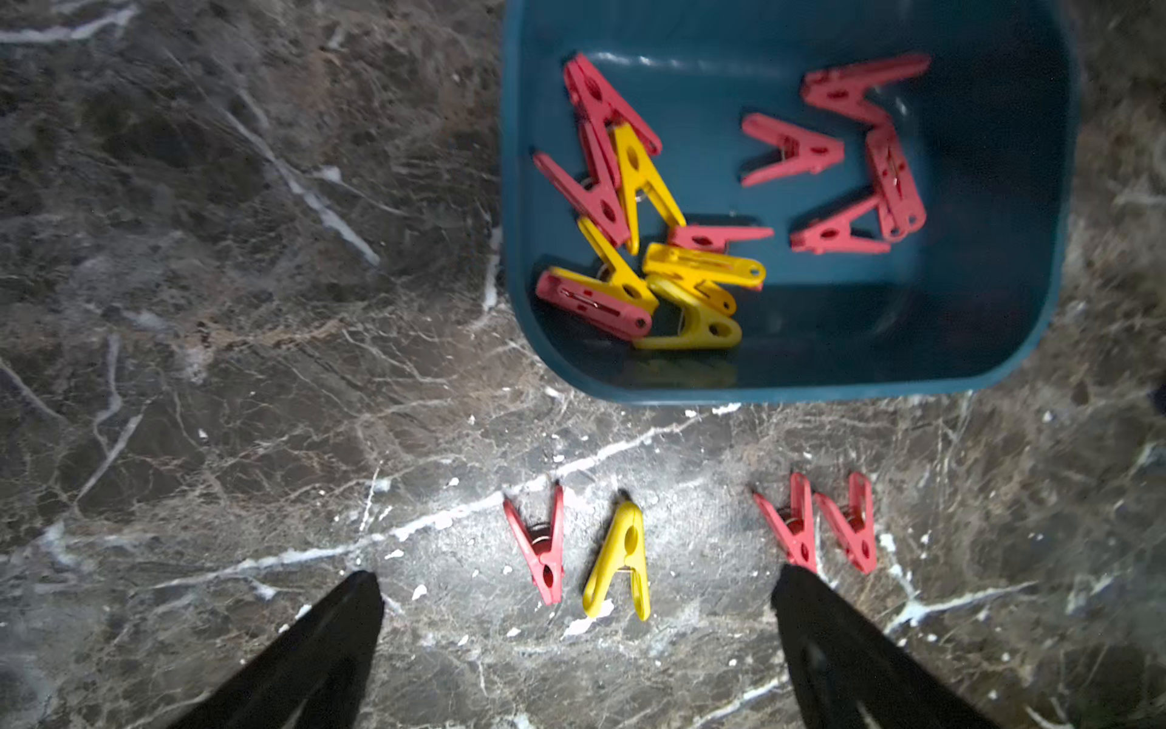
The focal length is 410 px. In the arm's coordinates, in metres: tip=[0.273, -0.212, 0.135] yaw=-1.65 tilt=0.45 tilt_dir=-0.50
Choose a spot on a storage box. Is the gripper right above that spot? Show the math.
Storage box: pixel (787, 393)
Where the gripper would land: (528, 442)
Gap right in the image ≈ 0.096 m
Gap up in the image ≈ 0.032 m
Image right, in the arm's axes = (cos(yaw), sin(yaw)) = (cos(-1.65), sin(-1.65)) = (-0.079, -0.997)
Image up, in the arm's axes = (-sin(yaw), cos(yaw)) = (0.997, -0.079)
Move = gap right × image right + gap up × image up = 0.096 × (-0.079, -0.997) + 0.032 × (0.997, -0.079) = (0.024, -0.098) m
Goal = tip + move = (0.273, -0.212) + (0.024, -0.098) = (0.297, -0.310) m
Distance to move = √(0.024² + (-0.098)²) = 0.101 m
Lined up (within 0.02 m)? 0.101 ≥ 0.02, so no
